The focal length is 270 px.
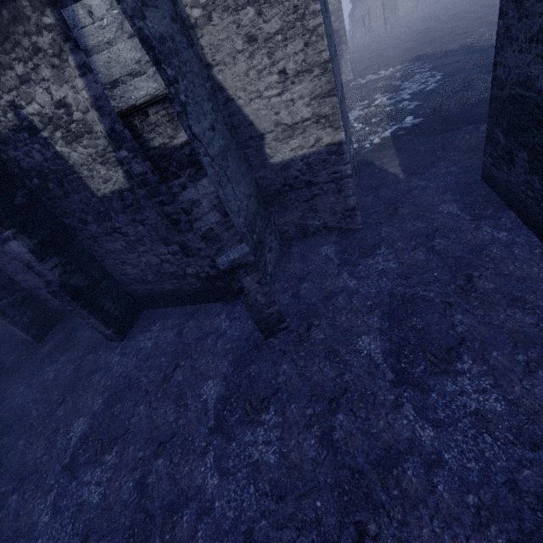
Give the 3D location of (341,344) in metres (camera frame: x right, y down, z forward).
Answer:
(1.37, 1.44, 5.33)

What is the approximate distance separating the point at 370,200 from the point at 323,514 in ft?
26.6

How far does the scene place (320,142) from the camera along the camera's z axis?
6617 millimetres

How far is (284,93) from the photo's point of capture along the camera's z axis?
20.0ft

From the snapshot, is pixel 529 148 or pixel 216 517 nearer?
pixel 216 517

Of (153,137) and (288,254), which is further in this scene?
(288,254)

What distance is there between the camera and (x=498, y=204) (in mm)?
6680

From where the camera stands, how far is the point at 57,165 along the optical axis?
5.72 m

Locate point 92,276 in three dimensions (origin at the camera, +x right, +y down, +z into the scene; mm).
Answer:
(-4898, 128, 7445)

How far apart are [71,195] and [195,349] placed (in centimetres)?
455

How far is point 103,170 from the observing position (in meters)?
5.55

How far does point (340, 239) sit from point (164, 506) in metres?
6.97

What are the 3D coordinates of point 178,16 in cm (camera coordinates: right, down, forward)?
(-178, -490, 521)

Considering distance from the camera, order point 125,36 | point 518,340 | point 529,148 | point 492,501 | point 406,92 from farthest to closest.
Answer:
point 406,92 > point 529,148 > point 518,340 > point 125,36 > point 492,501

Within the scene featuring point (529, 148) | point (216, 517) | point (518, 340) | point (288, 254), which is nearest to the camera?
point (216, 517)

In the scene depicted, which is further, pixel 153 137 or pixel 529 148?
pixel 529 148

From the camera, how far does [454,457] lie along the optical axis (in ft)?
11.5

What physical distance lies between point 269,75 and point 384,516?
7.85 metres

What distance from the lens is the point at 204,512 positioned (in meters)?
4.05

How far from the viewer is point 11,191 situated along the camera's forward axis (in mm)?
5988

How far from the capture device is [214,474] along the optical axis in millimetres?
4395

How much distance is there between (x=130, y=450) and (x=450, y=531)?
5276 millimetres

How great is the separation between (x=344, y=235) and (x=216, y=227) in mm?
4630
